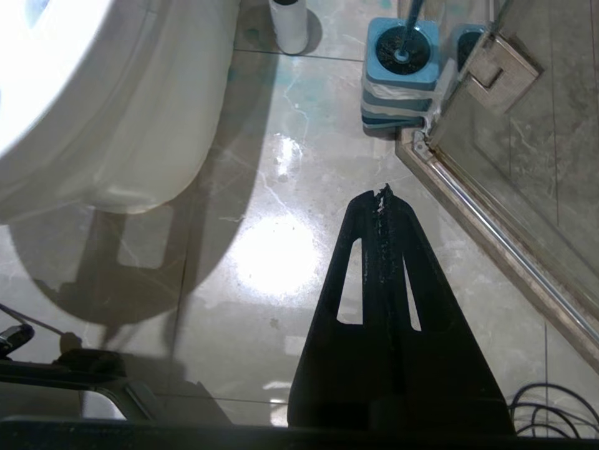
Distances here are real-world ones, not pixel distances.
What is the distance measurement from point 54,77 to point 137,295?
1.466 ft

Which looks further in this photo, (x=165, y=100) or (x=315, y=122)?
(x=315, y=122)

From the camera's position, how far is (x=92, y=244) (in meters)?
0.68

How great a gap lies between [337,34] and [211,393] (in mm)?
642

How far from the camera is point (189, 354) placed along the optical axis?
0.62m

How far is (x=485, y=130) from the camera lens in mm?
488

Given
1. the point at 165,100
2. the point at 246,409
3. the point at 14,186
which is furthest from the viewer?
the point at 246,409

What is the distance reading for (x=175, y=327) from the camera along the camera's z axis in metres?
0.63

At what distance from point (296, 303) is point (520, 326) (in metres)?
0.34

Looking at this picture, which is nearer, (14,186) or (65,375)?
(14,186)

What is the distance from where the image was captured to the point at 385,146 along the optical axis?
0.67 meters

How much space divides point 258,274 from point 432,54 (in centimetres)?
40.8

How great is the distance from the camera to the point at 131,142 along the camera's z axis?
1.227 feet

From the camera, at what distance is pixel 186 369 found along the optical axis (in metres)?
0.61

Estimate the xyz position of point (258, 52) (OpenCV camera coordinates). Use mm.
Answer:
(-72, -313, 731)

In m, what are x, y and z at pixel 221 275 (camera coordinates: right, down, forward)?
(-0.121, 0.079, 0.642)

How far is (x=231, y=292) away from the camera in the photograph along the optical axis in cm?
63.5
